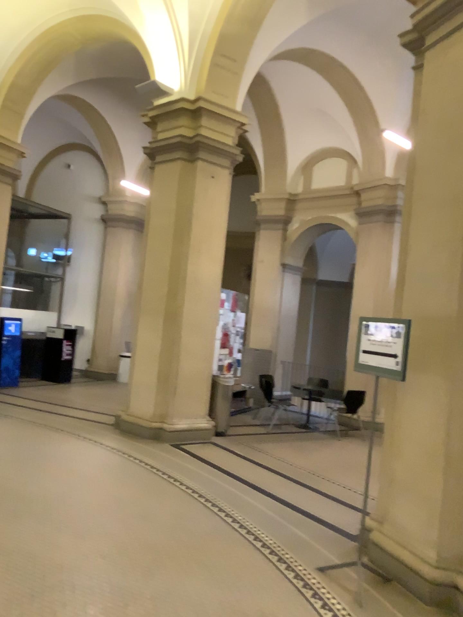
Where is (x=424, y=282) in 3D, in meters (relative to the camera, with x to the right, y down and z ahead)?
(1.41, -0.18, 3.76)

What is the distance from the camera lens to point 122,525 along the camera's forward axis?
156 inches

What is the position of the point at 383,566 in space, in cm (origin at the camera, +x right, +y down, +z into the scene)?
(106, 183, 360)

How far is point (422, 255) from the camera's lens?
3.80 meters

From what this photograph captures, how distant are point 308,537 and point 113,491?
179 centimetres

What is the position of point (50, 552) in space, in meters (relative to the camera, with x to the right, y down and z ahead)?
(-1.22, 1.64, 3.42)

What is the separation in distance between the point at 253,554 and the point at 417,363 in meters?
1.83

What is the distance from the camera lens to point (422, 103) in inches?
151

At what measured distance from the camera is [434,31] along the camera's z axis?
385 centimetres

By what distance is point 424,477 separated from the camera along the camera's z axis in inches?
138

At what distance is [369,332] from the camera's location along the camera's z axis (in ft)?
11.5

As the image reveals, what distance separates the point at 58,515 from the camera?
4012 millimetres

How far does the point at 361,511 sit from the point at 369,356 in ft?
6.44

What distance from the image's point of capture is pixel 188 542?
380 centimetres

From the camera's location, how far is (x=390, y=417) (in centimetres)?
407
